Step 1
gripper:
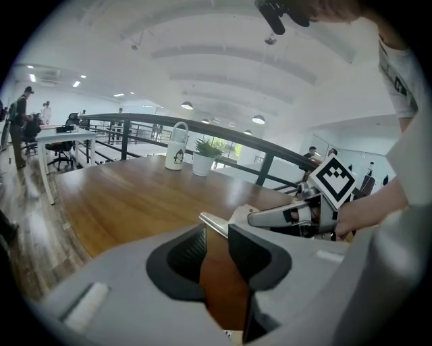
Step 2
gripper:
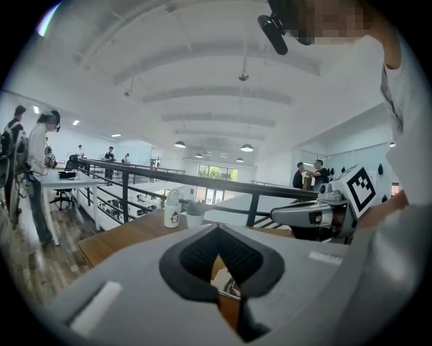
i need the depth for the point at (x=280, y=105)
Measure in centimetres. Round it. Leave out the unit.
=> 262
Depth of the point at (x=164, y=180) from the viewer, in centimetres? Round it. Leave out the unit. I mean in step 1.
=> 33
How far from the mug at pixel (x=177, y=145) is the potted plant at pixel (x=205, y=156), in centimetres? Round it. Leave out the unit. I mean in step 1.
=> 13
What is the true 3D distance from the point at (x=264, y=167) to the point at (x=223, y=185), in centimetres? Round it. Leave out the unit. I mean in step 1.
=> 42
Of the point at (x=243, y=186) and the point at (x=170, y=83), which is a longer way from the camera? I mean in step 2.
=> point at (x=170, y=83)
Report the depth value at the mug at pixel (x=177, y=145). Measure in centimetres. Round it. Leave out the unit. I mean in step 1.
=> 41
